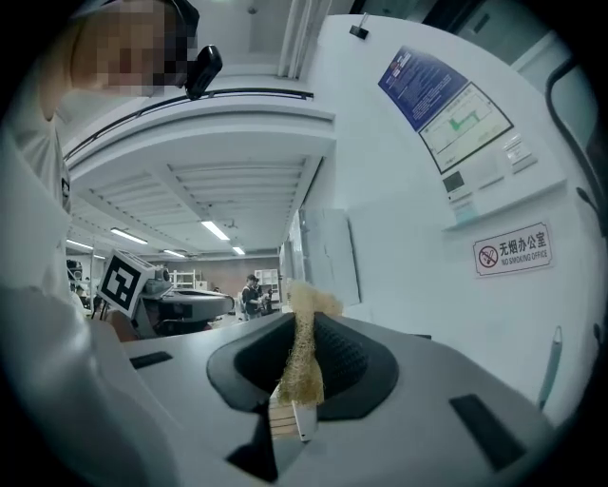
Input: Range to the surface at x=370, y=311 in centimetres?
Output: 78.4
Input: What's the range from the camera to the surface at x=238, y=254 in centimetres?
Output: 538.2
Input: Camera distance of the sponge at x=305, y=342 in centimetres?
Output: 9.6
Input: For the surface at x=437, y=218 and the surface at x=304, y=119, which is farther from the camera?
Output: surface at x=304, y=119
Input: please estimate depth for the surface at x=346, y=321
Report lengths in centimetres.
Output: 8.6
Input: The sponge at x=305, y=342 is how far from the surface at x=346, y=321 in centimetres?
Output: 3.8
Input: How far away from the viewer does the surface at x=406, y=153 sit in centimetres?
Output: 50.4
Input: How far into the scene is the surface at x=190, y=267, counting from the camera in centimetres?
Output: 488.9
